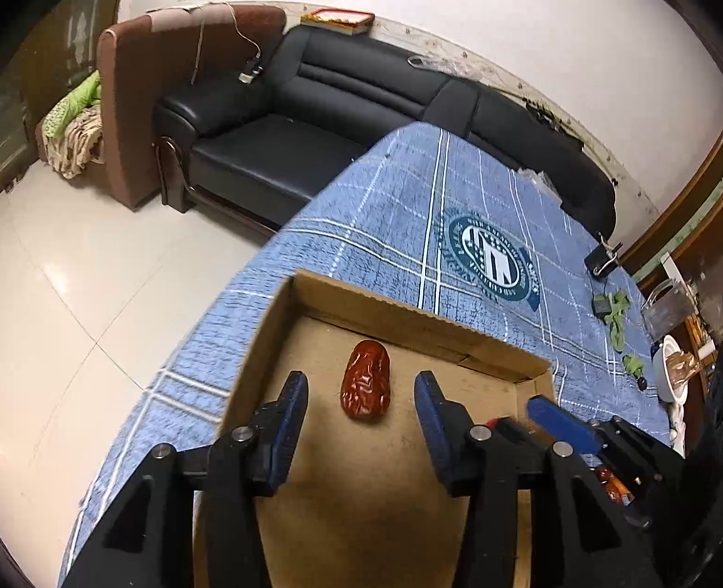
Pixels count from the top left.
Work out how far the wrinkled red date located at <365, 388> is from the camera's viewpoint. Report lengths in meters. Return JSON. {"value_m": 0.136}
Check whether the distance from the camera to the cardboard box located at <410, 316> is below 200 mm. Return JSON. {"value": true}
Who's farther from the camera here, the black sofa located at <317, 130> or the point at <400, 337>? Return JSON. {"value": "black sofa located at <317, 130>"}
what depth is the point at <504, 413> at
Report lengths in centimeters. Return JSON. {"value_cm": 18.8}
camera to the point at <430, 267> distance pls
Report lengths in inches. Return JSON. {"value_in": 9.8}
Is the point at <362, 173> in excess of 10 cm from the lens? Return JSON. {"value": true}
